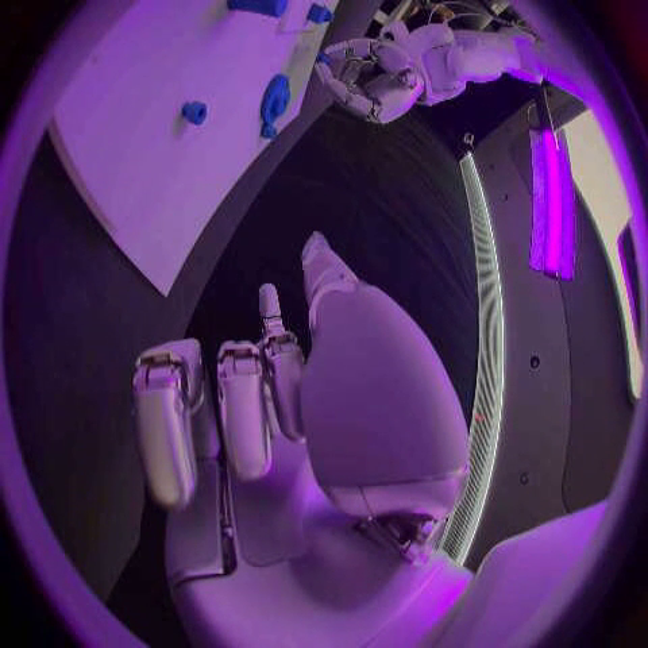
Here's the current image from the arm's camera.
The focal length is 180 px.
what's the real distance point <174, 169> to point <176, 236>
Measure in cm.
6.5 cm.
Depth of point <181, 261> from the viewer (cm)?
17.8 cm.
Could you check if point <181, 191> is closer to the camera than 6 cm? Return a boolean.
False
